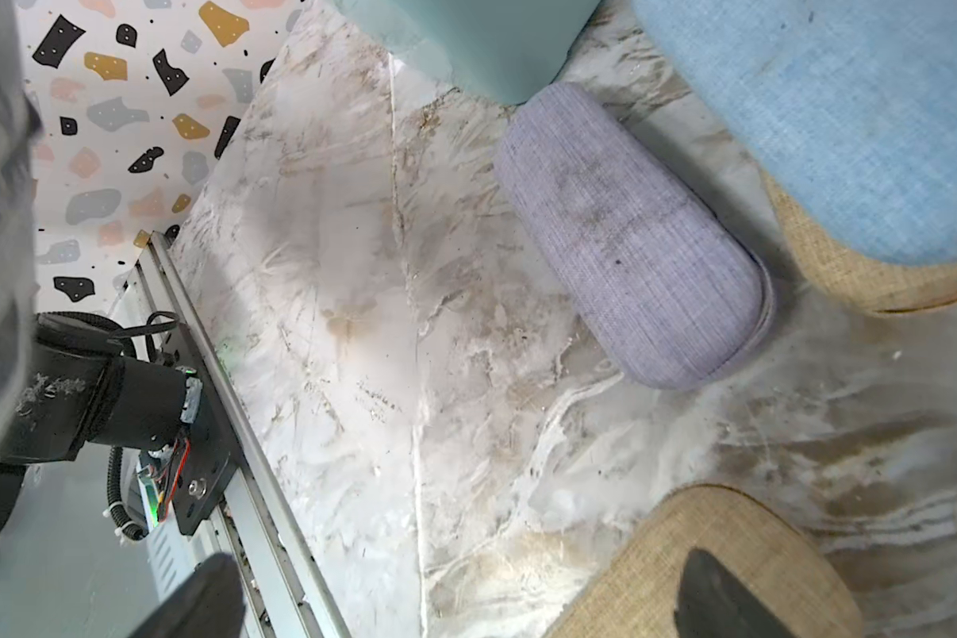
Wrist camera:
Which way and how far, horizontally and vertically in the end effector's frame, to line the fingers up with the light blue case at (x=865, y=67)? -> 107 mm right; 71 mm up.
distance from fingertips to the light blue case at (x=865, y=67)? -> 156 mm.
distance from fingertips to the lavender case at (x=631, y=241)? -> 140 mm.
